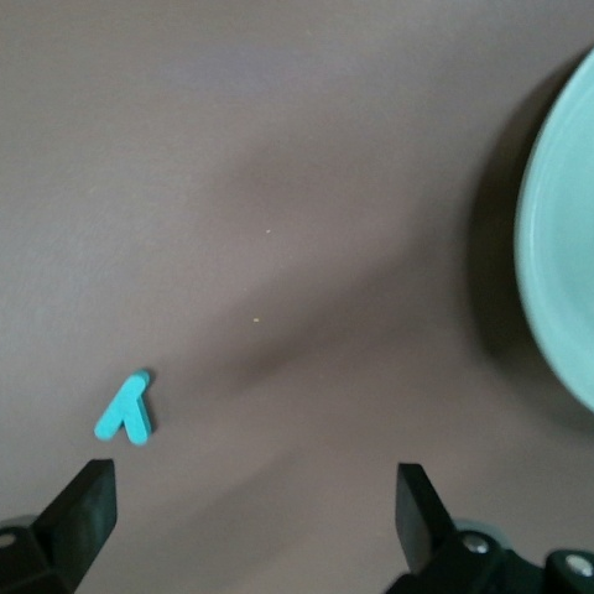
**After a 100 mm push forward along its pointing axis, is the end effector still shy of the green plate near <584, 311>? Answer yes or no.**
No.

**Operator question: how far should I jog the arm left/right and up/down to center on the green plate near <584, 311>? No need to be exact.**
146 mm right and 47 mm up.

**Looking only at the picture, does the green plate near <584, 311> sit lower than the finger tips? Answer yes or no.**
No.

